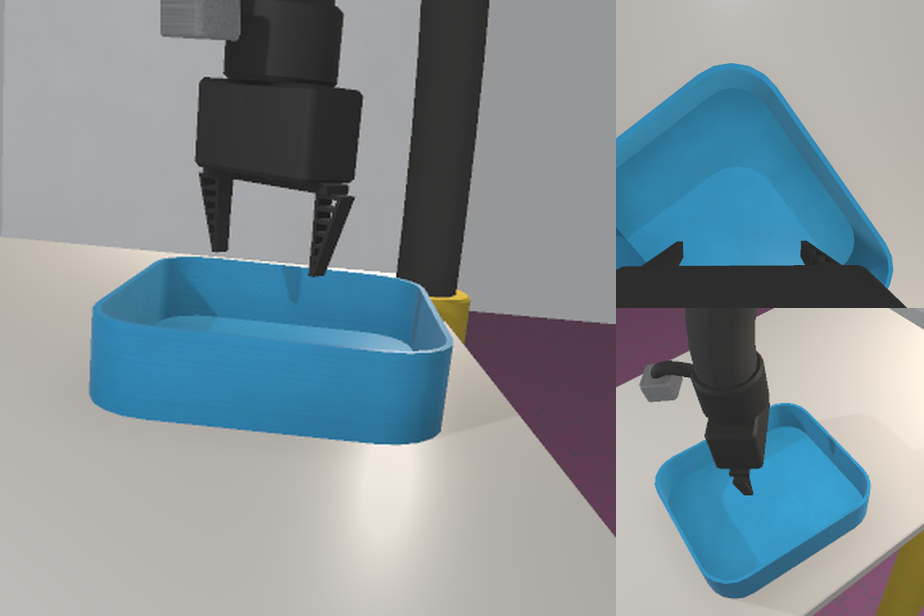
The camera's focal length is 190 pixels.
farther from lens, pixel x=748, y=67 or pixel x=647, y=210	pixel x=647, y=210
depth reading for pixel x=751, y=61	7.8 in
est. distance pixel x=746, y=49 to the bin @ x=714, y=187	5.6 in
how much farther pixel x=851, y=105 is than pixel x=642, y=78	1.4 in
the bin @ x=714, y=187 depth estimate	7.7 in
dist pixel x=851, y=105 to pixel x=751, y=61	4.4 in
